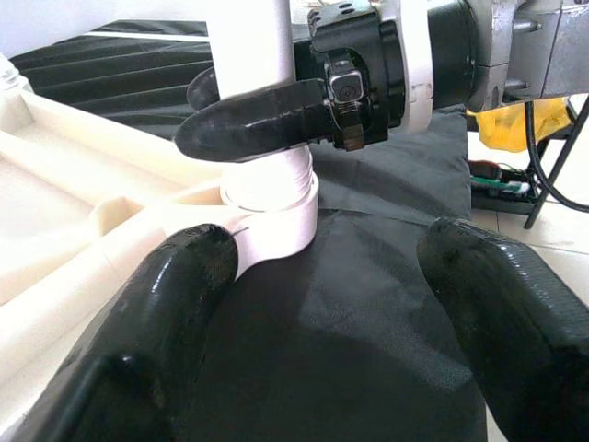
**How far from the camera would you say the spot at pixel <244, 65> is?
a) 144 mm
b) 299 mm**
a

**The spot at pixel <402, 316> is how far from the camera?
a) 180 mm
b) 291 mm**
a

**Find the real distance, not the image one, between the spot at pixel <346, 361> and the spot at pixel <398, 420>.
a) 32 mm
b) 52 mm**
a

**Measure the straight-line distance from the spot at pixel <471, 332> to the spot at pixel <321, 122>.
a) 97 mm
b) 46 mm**
a

**Guess how far the spot at pixel <188, 307> is from the lens.
a) 43 mm
b) 69 mm**
b

**From the spot at pixel <188, 307>, how far is the spot at pixel <244, 65>?
a) 72 mm
b) 156 mm
c) 229 mm
d) 106 mm**
d

**Between the spot at pixel <471, 332> and the spot at pixel <398, 420>, which is at greater depth?
a) the spot at pixel <398, 420>
b) the spot at pixel <471, 332>**
a

